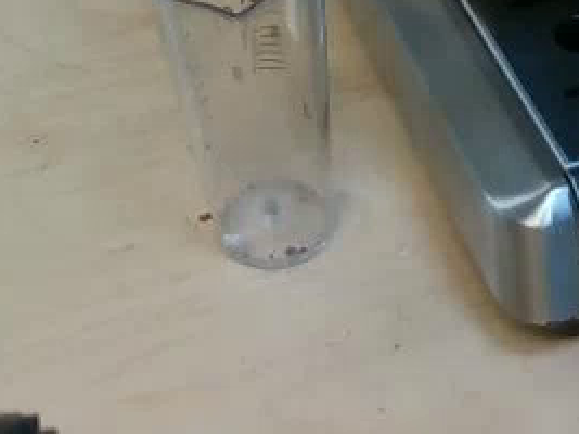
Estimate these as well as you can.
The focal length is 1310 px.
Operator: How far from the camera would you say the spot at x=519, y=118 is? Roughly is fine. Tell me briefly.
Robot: The spot at x=519, y=118 has a depth from the camera of 39 centimeters.
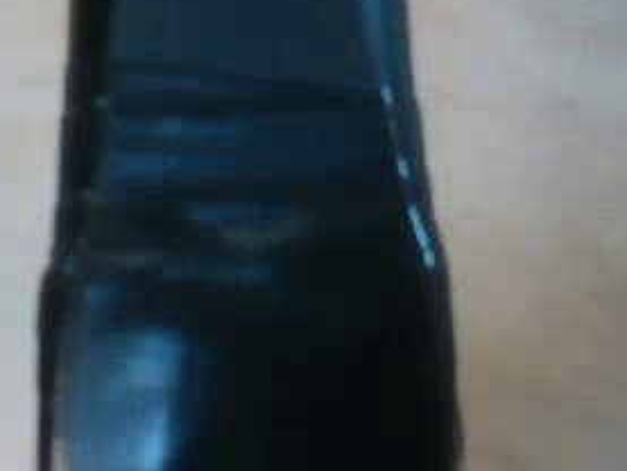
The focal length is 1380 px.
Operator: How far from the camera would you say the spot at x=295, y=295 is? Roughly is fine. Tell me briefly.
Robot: The spot at x=295, y=295 has a depth from the camera of 9 centimeters.
